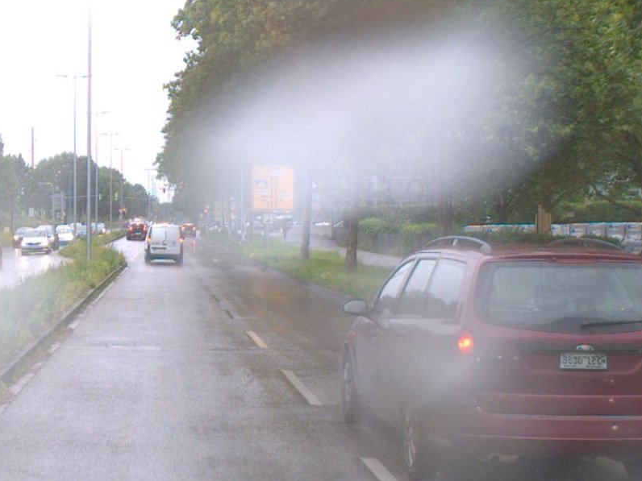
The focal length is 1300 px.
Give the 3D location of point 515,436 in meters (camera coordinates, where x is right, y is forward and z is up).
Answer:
(1.04, 7.14, -1.00)

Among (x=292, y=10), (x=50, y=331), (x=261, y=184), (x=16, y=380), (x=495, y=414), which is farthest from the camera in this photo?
(x=261, y=184)

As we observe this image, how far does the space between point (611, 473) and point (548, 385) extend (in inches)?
21.7

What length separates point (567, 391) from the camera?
7234 mm

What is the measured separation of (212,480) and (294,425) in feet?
7.71

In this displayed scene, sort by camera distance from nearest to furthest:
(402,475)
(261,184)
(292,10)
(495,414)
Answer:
(495,414)
(402,475)
(292,10)
(261,184)

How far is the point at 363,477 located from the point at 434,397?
84 cm

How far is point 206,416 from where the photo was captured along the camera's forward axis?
1088cm

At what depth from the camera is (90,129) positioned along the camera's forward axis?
4406 cm

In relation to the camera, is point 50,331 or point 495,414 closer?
point 495,414

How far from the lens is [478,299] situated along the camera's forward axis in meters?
7.33

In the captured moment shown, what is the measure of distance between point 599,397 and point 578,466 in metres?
0.37

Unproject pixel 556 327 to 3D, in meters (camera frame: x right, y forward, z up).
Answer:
(1.26, 7.18, -0.45)

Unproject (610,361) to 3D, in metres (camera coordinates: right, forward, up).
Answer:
(1.56, 7.25, -0.62)

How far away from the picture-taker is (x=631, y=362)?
7263mm

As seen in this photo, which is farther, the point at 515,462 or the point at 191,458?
the point at 191,458

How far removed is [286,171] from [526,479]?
2842 inches

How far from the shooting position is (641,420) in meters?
7.22

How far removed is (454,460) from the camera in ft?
24.4

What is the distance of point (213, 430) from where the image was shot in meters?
10.1

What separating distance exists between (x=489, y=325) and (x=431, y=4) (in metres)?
20.3

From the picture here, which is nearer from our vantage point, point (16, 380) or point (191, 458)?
point (191, 458)

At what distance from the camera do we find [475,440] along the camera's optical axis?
7.30 m
